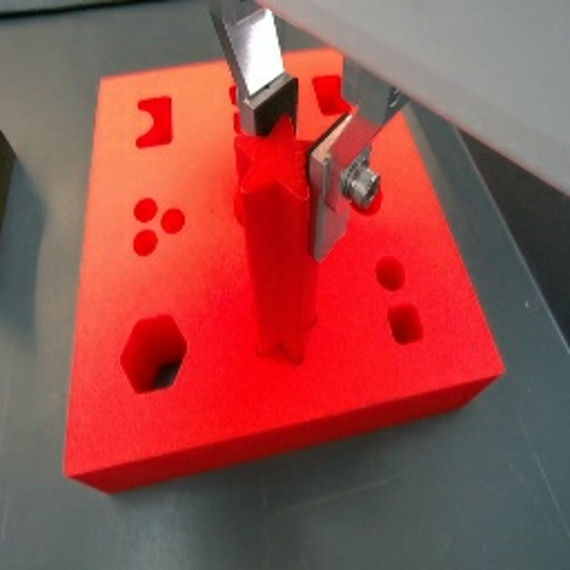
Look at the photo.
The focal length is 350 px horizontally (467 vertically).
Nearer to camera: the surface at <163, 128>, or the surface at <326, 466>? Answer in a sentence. Comparing the surface at <163, 128> with the surface at <326, 466>, the nearer to the camera is the surface at <326, 466>.
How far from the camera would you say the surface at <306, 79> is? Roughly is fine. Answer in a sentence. Relative to the camera, the surface at <306, 79> sits at a depth of 0.28 meters.
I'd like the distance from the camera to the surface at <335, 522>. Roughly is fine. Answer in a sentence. In camera coordinates, the surface at <335, 522> has a depth of 0.20 meters.
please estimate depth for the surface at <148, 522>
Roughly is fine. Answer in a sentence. From the lens, the surface at <148, 522> is about 0.20 meters away.
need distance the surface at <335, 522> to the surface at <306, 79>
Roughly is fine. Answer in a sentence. Measured in 3D, the distance from the surface at <335, 522> to the surface at <306, 79> is 0.24 meters.
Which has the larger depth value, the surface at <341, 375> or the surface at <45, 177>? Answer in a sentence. Of the surface at <341, 375> and the surface at <45, 177>, the one with the larger depth is the surface at <45, 177>.
